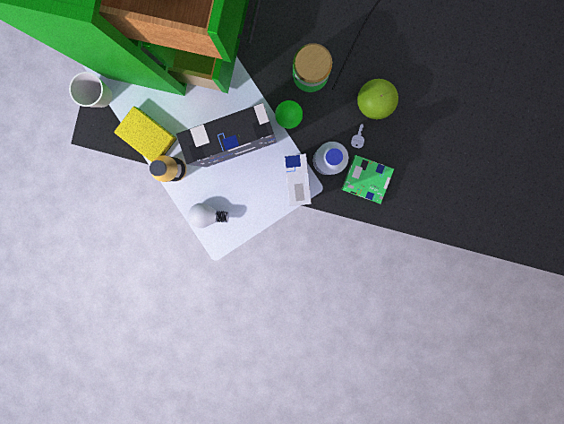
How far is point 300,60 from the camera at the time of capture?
0.95m

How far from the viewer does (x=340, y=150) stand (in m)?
0.92

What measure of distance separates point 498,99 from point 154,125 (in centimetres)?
71.0

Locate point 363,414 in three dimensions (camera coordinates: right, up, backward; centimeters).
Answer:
(30.2, -74.7, -189.7)

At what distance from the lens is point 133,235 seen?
186.9cm

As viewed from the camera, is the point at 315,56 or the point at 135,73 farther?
the point at 315,56

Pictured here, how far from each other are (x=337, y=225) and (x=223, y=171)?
2.808 ft

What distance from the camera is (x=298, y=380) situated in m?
1.89

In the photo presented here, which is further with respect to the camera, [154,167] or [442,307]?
[442,307]

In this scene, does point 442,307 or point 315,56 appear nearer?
point 315,56

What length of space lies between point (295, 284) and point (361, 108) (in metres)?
0.98

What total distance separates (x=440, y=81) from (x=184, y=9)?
575 millimetres

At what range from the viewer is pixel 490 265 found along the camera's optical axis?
1.85 meters

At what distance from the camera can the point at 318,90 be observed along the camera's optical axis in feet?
3.44

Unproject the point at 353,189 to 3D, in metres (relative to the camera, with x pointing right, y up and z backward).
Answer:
(0.146, 0.046, -1.045)

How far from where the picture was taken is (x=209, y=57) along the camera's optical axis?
103.9 centimetres

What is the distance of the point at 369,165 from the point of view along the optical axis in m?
1.04
